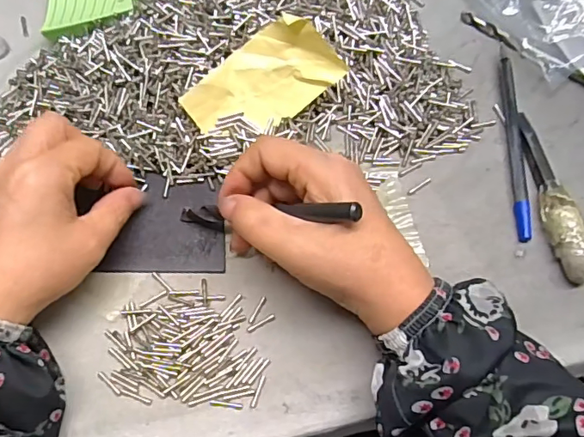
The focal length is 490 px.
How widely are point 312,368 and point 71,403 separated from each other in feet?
0.43

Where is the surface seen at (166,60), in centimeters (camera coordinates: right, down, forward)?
(-8.2, -10.1, 32.6)

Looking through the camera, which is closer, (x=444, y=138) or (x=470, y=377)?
(x=470, y=377)

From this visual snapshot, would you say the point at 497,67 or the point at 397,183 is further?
the point at 497,67

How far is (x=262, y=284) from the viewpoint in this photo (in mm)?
289

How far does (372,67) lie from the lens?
33.7 centimetres

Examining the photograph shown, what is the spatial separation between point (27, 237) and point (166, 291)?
0.08 m

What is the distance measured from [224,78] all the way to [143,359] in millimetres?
177

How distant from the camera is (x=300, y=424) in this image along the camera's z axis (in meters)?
0.26

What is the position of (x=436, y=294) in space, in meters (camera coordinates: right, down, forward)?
(0.067, 0.036, 0.231)

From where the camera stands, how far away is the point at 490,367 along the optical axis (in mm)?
216

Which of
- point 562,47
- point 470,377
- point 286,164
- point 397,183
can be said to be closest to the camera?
point 470,377

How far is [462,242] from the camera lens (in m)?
0.30

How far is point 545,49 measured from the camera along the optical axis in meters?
0.35

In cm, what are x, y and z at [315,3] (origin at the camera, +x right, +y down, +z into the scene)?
(1.5, -14.3, 34.3)

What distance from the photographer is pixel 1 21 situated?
0.37 meters

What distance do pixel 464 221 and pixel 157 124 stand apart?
0.660 ft

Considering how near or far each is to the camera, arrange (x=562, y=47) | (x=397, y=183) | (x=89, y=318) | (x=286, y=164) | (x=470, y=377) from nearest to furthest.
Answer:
(x=470, y=377), (x=286, y=164), (x=89, y=318), (x=397, y=183), (x=562, y=47)

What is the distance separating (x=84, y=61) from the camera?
12.84 inches

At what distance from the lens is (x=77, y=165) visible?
0.25 meters

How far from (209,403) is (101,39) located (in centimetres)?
24.3

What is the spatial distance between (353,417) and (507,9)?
29.5 centimetres
